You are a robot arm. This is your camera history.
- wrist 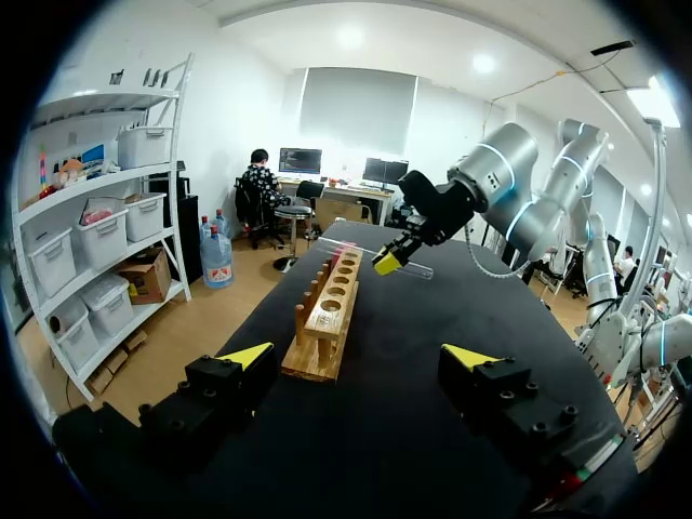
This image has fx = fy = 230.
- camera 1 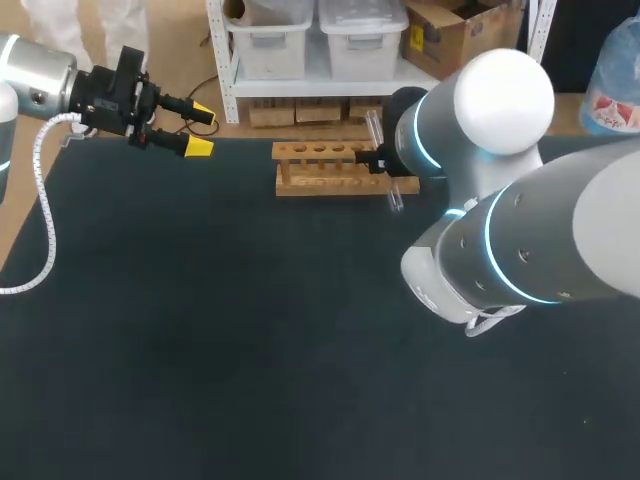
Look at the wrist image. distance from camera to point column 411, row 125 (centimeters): 247.0
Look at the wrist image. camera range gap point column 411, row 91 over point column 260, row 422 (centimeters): 208.6
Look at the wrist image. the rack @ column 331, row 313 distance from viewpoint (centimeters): 23.9
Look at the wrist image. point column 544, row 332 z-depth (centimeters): 37.1
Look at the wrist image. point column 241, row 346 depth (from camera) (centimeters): 26.9
